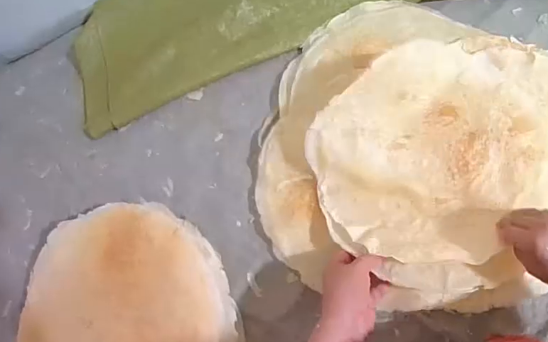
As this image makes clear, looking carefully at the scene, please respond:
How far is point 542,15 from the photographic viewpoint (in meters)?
0.689

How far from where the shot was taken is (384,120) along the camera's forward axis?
1.963 feet

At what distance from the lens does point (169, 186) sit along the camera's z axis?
0.679m

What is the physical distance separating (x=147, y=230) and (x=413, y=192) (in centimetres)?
36.3

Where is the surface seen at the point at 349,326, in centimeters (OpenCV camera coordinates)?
(7.4, 16.1, 42.7)

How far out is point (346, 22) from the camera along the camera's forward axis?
72.5 cm

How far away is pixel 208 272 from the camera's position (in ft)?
1.788

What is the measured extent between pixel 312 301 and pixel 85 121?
531 mm

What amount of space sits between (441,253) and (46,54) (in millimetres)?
929

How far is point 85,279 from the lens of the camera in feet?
1.825

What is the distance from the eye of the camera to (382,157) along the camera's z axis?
1.931ft

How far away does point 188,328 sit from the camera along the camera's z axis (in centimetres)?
50.3

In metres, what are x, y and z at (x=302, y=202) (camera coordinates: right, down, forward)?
(0.040, 0.044, 0.608)

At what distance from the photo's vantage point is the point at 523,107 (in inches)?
22.57

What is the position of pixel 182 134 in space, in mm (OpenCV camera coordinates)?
(-154, -63, 718)

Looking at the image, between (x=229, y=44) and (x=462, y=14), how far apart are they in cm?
42.0
